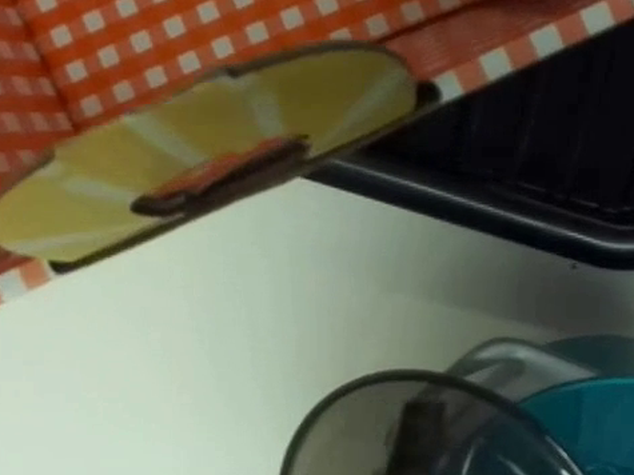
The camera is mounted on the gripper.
- depth at the point at (397, 247): 0.327 m.
- measured distance the point at (549, 122) to the black ridged tray at (579, 152): 0.014 m.
- the black ridged tray at (579, 152) depth (from camera): 0.312 m.
- range to the point at (187, 415): 0.346 m.
- the point at (473, 447) observed depth: 0.236 m.
- the point at (566, 274) observed depth: 0.317 m.
